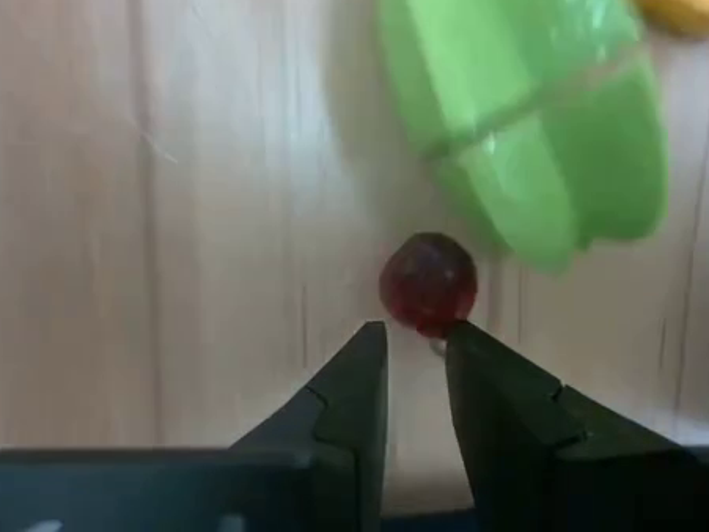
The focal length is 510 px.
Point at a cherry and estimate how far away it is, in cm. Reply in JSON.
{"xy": [428, 280], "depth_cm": 11.2}
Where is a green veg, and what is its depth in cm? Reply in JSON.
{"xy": [524, 107], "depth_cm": 8.4}
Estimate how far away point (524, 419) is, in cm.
6.4
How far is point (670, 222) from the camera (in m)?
0.148
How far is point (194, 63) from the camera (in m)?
0.097
